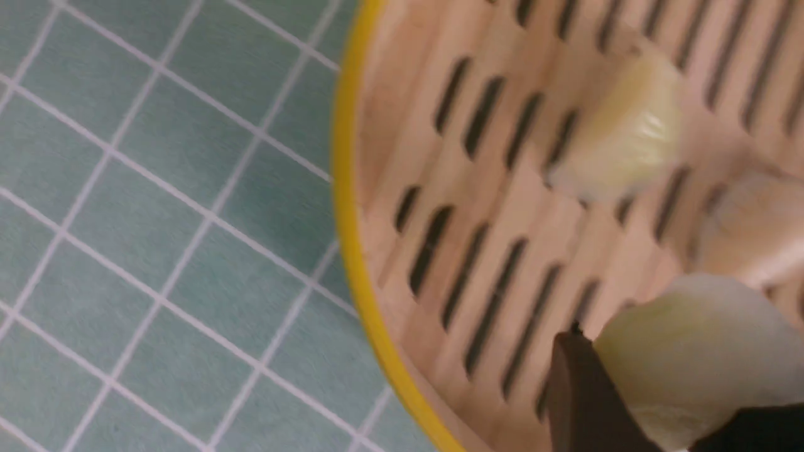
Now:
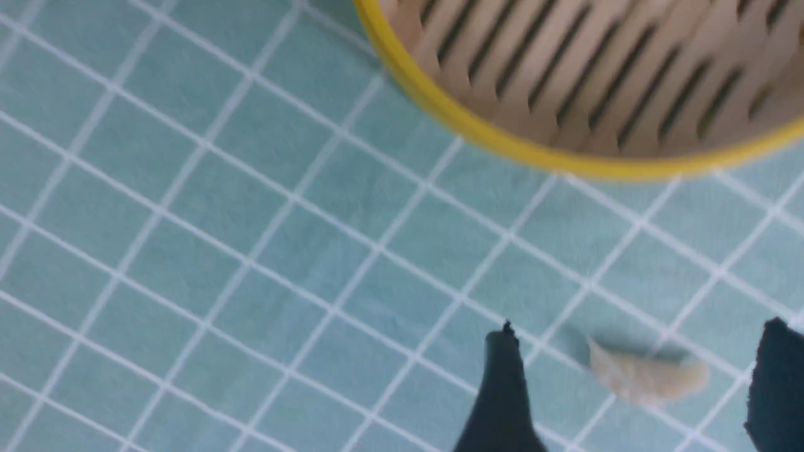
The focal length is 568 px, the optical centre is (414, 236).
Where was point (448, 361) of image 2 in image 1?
out of view
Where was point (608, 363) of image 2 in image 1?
out of view
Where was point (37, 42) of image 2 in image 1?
[54, 340]
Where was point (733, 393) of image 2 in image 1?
out of view
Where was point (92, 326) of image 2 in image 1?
out of view
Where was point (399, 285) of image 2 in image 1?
out of view
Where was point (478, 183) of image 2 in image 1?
out of view
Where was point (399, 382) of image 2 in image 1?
out of view
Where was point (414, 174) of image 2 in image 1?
out of view
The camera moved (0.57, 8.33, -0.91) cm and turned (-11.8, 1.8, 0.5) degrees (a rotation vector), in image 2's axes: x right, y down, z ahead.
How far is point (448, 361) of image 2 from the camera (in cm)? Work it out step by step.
Same point in image 1: out of view, so can't triangulate
Depth: about 28.5 cm
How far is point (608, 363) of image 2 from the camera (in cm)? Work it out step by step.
Same point in image 1: out of view, so can't triangulate
Depth: about 28.4 cm
